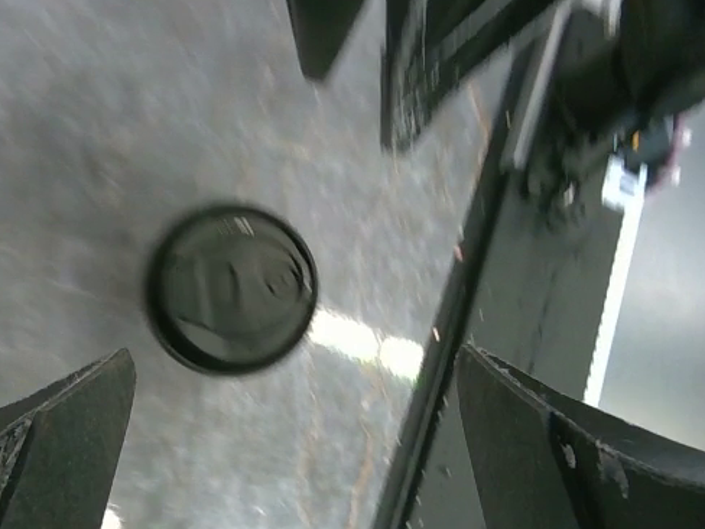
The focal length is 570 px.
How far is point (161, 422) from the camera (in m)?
0.36
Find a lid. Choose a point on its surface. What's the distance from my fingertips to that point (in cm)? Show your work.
Where the fingertips would meet: pixel (293, 363), depth ≈ 14.9 cm
Lid: pixel (231, 288), depth ≈ 27.1 cm
Ahead = object depth − fingertip depth = 27.1 − 14.9 = 12.2 cm
Right of the fingertips ≈ -3.1 cm
Down from the fingertips ≈ -2.1 cm
Total distance = √(ahead² + right² + down²) = √(12.2² + (-3.1)² + (-2.1)²) = 12.8 cm
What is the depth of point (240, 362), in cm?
26.9
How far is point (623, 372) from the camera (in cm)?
45.9
